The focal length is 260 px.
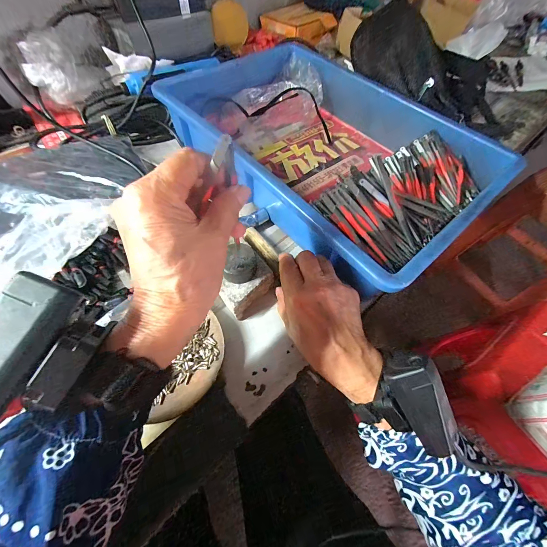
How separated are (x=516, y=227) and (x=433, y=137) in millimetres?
971

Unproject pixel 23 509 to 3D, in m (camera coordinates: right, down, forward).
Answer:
(-0.105, 0.099, 0.111)

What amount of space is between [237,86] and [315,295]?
1.274 ft

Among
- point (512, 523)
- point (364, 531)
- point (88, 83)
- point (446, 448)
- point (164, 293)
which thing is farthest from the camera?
point (88, 83)

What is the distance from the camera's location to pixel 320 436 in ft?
1.35

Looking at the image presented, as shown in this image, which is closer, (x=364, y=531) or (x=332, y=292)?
(x=332, y=292)

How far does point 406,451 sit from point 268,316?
0.17 metres

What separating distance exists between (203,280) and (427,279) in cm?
107.9

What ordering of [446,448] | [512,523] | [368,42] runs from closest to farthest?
[446,448], [512,523], [368,42]

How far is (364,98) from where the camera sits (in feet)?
1.42

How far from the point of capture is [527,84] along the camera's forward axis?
0.64m

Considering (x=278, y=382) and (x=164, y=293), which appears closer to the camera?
(x=164, y=293)

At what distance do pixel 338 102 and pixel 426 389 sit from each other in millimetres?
478

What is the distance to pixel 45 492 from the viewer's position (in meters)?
0.11

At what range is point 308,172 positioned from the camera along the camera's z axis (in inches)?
15.89

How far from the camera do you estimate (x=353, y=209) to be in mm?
262

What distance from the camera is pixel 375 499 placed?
363 millimetres

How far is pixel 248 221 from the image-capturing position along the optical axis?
0.34 m

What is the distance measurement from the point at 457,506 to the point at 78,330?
1.020 ft

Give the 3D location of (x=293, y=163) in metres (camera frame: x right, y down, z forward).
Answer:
(0.031, -0.174, 0.415)

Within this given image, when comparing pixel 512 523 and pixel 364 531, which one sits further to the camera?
pixel 364 531

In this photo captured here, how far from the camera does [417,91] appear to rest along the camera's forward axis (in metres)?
0.48

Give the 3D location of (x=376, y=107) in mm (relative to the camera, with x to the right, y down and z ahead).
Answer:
(165, -266, 425)
